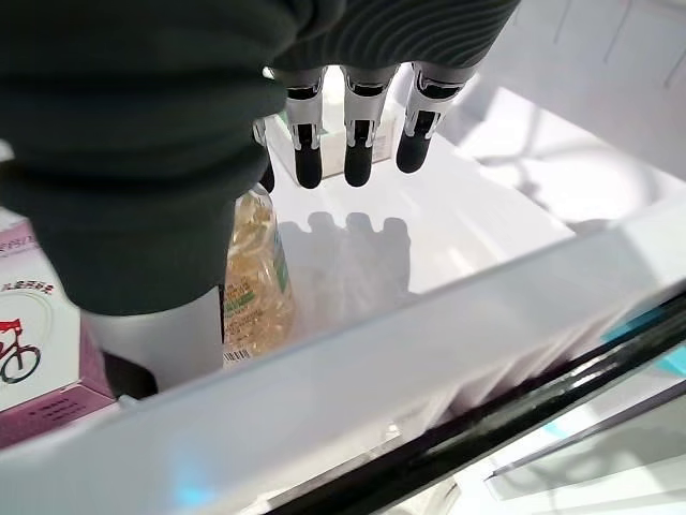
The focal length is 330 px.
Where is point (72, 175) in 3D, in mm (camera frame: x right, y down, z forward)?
(-34, -11, 42)

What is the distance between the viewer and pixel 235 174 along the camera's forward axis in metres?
0.05

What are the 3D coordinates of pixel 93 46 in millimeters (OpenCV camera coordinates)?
(-27, -24, 36)

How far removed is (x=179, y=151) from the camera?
4.7 cm

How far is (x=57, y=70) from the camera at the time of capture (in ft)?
0.12

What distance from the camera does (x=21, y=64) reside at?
0.04 m

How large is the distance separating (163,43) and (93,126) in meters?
0.01

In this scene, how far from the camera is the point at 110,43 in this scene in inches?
1.44

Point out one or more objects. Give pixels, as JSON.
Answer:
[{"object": "red bicycle", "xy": [27, 354]}]

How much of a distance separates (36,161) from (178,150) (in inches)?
0.63

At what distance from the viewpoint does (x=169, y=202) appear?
0.05 m

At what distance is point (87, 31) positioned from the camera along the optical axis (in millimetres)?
35

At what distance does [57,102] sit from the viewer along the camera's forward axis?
0.04m

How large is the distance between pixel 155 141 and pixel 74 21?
0.01 metres

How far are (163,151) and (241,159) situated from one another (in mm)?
11
